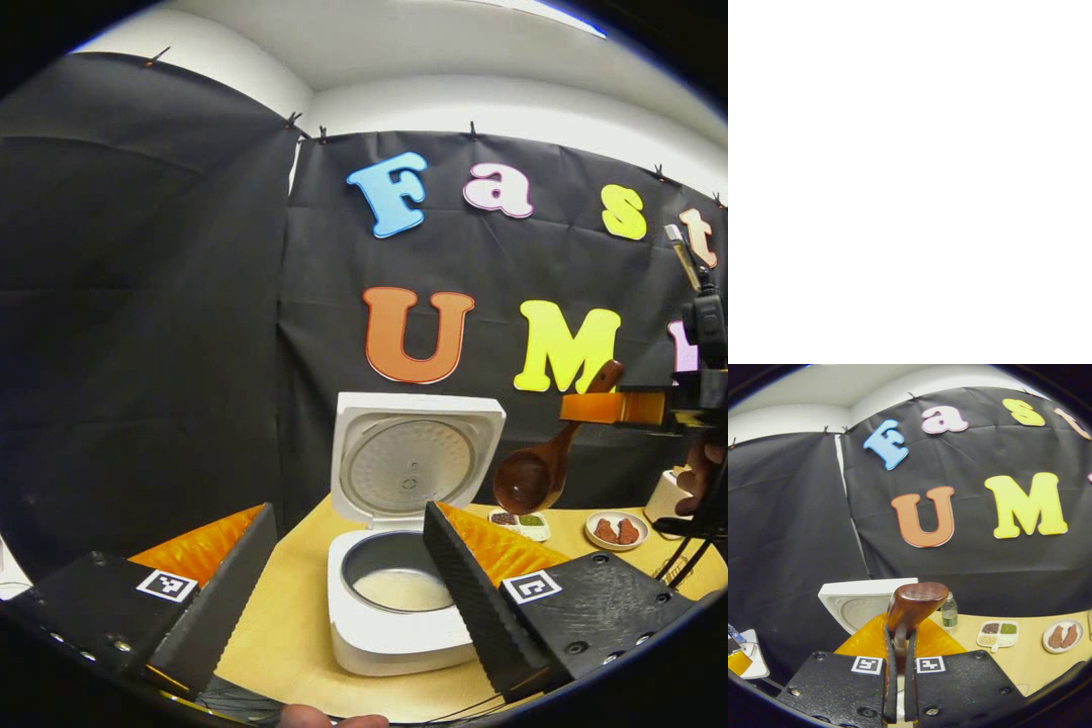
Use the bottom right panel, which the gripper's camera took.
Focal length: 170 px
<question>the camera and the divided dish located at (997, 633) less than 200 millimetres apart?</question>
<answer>no</answer>
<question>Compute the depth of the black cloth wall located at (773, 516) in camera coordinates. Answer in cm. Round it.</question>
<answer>The depth is 74 centimetres.</answer>
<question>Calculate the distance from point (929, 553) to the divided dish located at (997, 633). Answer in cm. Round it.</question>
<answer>Looks like 54 centimetres.</answer>
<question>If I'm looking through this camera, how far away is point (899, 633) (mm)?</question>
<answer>Estimated at 96 millimetres.</answer>
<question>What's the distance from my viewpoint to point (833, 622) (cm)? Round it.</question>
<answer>Approximately 93 centimetres.</answer>
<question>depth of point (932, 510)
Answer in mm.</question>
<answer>About 756 millimetres from the camera.</answer>
